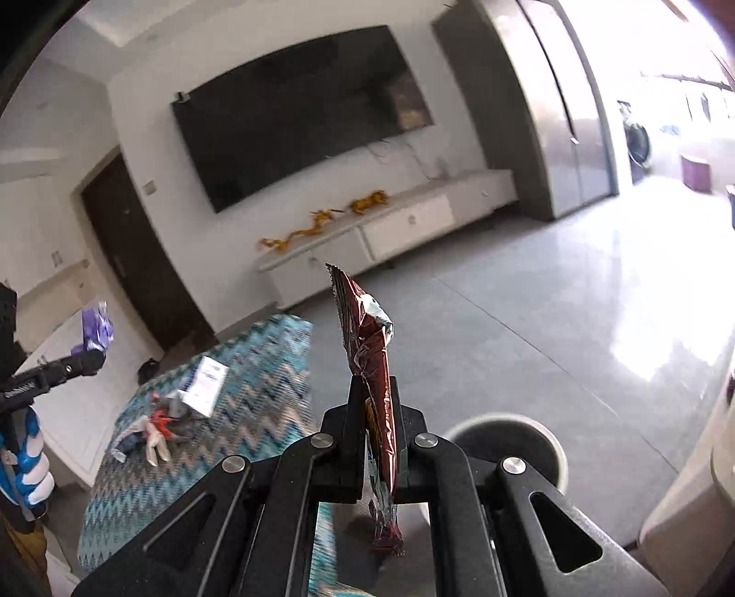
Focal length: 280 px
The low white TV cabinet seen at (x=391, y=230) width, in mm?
315 millimetres.
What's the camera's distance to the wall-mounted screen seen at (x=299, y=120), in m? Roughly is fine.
1.39 metres.
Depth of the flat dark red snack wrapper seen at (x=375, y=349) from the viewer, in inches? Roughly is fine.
4 inches.
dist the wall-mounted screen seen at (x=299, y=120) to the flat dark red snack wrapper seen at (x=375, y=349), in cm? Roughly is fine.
180 centimetres.
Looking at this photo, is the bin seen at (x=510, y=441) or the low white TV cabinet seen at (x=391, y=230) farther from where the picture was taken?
The low white TV cabinet.
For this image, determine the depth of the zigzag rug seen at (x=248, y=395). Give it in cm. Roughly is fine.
42 centimetres.
